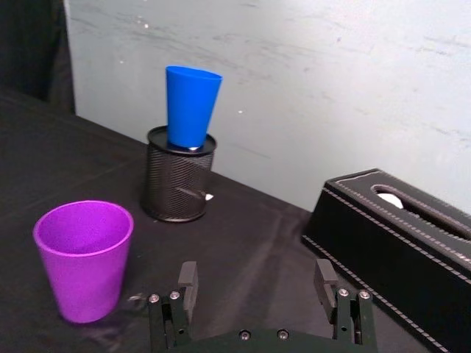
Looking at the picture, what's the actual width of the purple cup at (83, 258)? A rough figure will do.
2 in.
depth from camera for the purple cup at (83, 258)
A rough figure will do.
7 in.
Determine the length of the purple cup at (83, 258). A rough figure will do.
4 in.
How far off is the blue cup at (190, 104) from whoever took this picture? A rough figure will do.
12 in.
